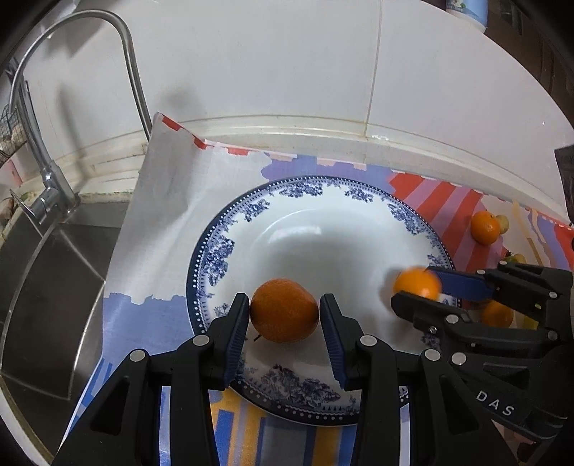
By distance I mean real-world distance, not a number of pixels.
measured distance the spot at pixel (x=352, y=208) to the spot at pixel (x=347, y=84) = 14.4 cm
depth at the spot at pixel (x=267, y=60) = 18.0 cm
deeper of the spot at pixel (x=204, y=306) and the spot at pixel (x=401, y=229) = the spot at pixel (x=401, y=229)
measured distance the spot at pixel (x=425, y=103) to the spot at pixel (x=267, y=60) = 19.1 cm
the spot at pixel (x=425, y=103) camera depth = 18.6 cm
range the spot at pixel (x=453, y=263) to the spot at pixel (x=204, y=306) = 22.5 cm
